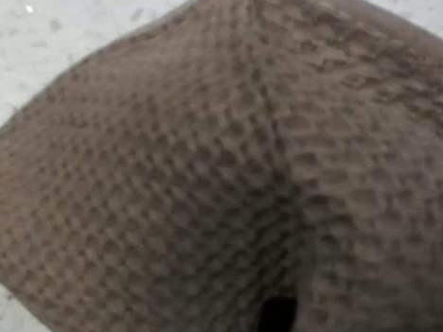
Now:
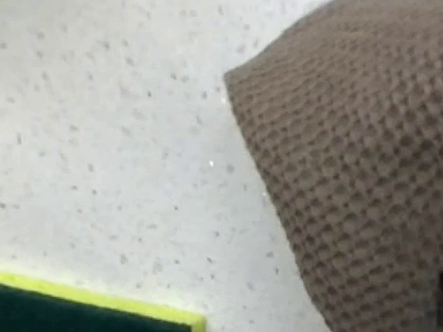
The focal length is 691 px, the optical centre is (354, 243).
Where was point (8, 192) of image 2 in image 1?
out of view
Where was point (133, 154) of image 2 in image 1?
out of view
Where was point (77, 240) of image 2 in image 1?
out of view
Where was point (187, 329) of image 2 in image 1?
out of view
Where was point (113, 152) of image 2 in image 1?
out of view
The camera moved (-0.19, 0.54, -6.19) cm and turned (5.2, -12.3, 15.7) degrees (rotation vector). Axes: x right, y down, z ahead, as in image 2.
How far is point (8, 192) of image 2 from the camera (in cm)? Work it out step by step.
Match in image 1: out of view, so can't triangulate
Depth by eye ≈ 28.2 cm
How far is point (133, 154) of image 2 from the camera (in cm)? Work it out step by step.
Match in image 1: out of view, so can't triangulate
Depth by eye ≈ 26.3 cm
